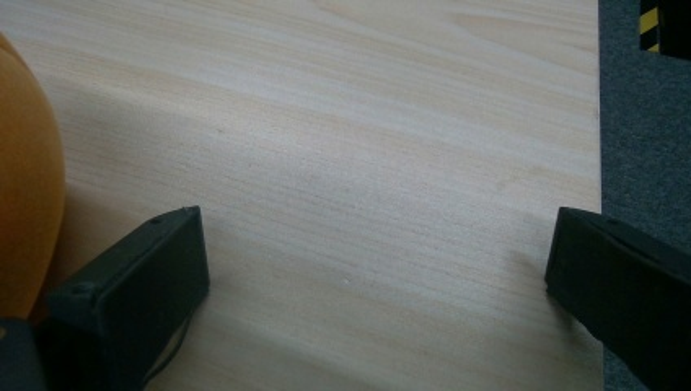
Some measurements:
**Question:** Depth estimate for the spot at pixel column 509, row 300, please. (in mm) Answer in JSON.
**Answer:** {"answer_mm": 98}

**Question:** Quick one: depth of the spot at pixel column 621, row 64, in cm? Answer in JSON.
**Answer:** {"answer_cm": 103}

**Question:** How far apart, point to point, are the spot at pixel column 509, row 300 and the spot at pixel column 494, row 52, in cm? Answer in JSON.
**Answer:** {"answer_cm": 10}

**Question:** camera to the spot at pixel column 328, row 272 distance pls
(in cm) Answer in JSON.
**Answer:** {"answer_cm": 10}

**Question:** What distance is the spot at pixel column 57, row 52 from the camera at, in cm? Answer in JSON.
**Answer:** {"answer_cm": 14}

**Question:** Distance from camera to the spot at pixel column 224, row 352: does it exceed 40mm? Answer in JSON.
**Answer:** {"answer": true}

